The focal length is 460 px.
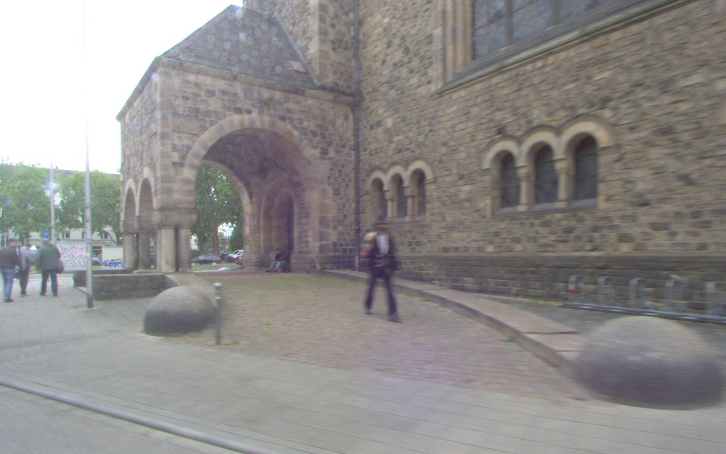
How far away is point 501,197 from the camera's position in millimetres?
13010

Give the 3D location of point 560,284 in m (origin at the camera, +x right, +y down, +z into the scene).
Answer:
(4.55, 1.28, 10.92)

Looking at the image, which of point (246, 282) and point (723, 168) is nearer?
point (723, 168)

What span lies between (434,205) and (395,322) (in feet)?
21.9

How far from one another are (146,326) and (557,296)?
349 inches

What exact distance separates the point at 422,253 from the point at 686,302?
715 cm

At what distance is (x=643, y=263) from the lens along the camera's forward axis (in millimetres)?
9551

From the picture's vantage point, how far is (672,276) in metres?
9.18

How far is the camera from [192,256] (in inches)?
549

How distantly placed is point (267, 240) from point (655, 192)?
48.9ft

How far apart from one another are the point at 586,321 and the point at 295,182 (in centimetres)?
1207

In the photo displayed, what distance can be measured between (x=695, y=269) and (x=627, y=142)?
280 cm

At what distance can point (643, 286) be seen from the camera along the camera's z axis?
31.4 feet

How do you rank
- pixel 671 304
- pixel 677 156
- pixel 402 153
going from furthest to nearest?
1. pixel 402 153
2. pixel 677 156
3. pixel 671 304

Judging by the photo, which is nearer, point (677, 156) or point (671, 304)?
point (671, 304)

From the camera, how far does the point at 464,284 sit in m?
13.2

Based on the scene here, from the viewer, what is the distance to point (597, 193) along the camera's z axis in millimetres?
10923

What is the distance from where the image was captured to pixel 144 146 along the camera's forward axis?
15287 mm

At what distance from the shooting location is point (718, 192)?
28.8 ft

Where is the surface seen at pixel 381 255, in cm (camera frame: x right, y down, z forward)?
(34, 52, 876)

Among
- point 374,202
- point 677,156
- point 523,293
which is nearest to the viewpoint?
point 677,156

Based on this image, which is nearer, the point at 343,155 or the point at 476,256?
the point at 476,256

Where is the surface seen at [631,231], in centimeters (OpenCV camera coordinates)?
(554, 11, 991)
